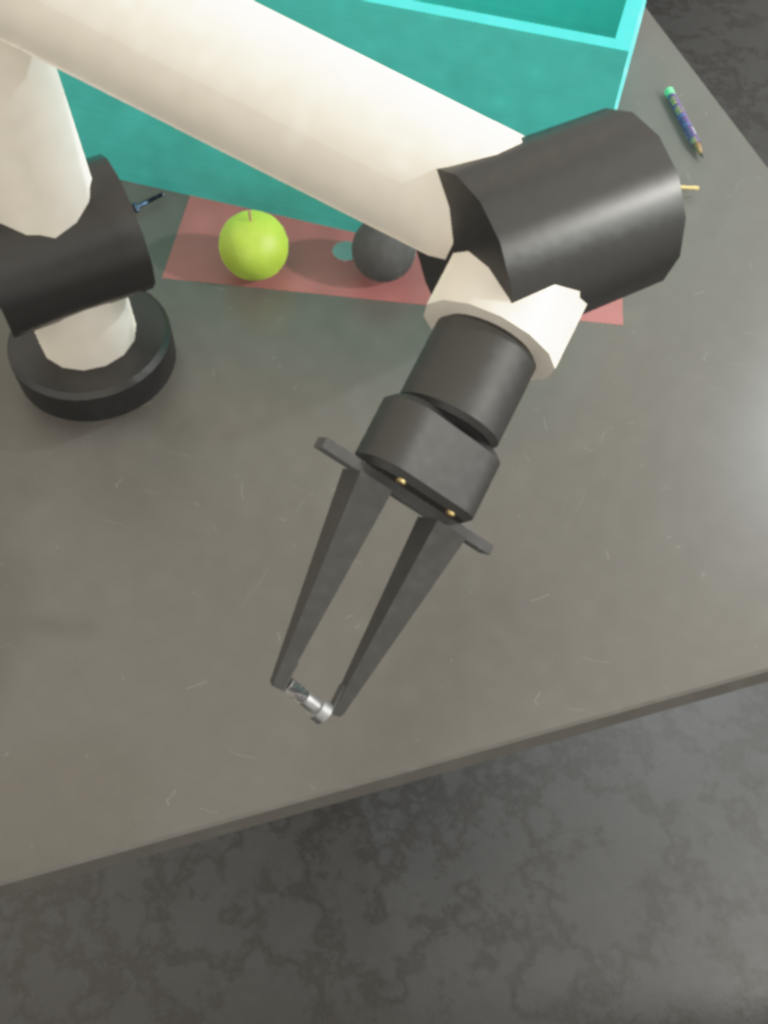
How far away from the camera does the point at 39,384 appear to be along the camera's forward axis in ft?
2.39

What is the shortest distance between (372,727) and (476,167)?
357mm

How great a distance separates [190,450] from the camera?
2.428 feet

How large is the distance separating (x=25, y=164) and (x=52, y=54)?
100 mm

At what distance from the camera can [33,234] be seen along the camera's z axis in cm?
62.7

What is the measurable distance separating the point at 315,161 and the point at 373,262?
32.0 cm

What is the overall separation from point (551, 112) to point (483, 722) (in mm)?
461

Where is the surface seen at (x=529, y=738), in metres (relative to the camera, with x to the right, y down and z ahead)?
(0.097, 0.151, 0.625)

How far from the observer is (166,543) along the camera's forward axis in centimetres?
69.5

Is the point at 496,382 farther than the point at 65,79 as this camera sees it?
No

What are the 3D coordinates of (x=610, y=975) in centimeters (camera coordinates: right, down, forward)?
(28.1, 57.5, 116.1)

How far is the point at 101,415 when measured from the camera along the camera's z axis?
29.30 inches

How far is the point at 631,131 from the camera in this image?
1.567ft

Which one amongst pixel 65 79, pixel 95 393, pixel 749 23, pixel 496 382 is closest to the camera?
pixel 496 382

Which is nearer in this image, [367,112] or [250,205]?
[367,112]

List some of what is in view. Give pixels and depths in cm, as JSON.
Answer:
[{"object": "ball", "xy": [381, 255], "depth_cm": 79.9}, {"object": "coin", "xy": [343, 251], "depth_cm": 85.9}]

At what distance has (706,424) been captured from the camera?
765mm

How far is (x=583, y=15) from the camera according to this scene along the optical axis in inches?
40.87
